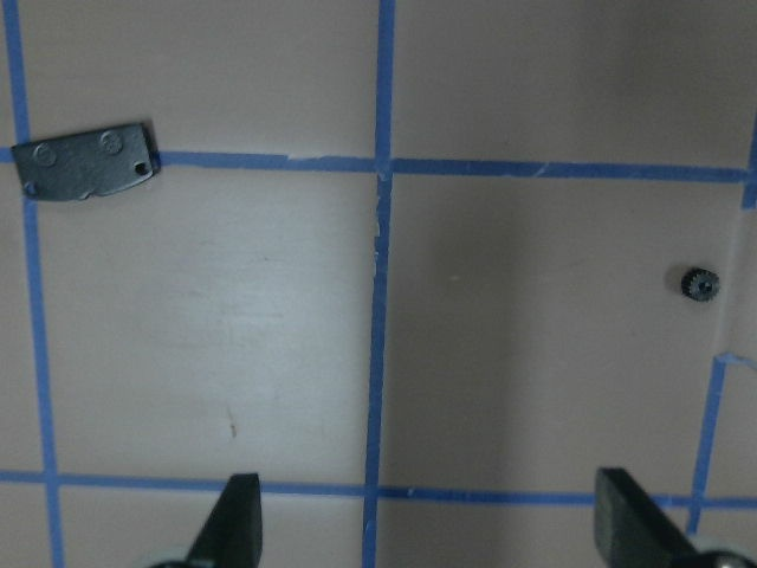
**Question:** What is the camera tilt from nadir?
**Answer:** 12°

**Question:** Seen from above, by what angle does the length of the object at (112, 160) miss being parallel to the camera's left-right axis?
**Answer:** 10°

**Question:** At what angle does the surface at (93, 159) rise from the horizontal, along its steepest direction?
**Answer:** 1°

